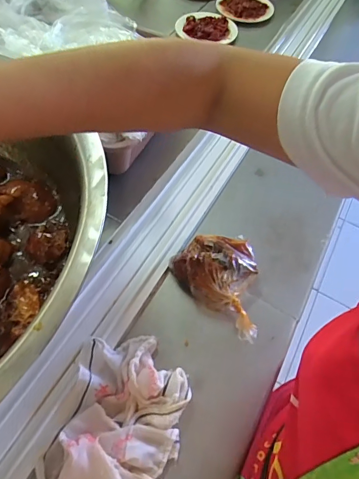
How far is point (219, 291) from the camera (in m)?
0.48
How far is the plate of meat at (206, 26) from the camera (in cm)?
91.3
